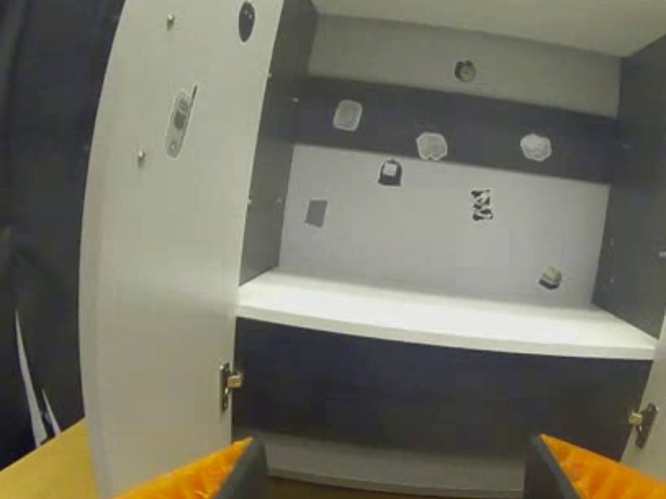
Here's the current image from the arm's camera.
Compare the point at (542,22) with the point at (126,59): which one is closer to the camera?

point at (126,59)

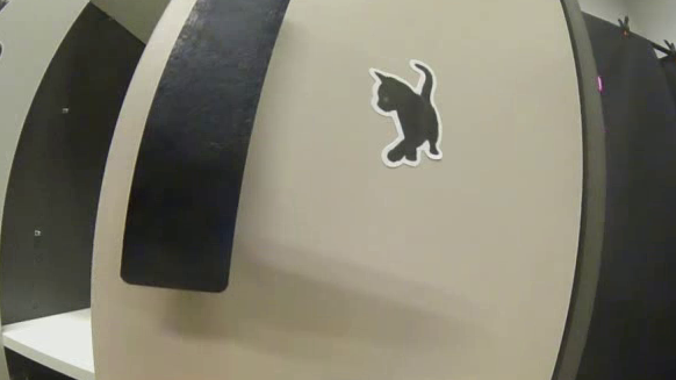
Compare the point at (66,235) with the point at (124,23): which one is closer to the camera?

point at (66,235)

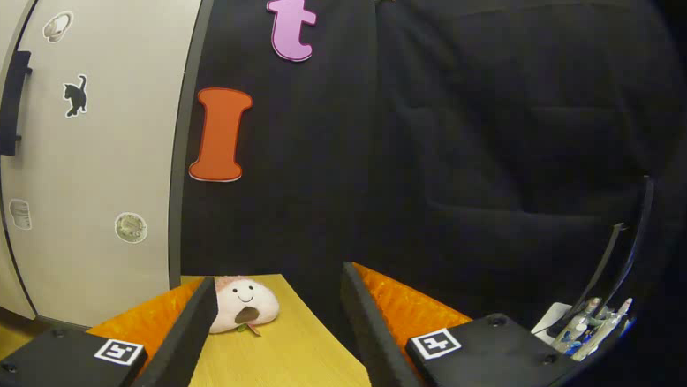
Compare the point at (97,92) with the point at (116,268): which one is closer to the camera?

point at (97,92)

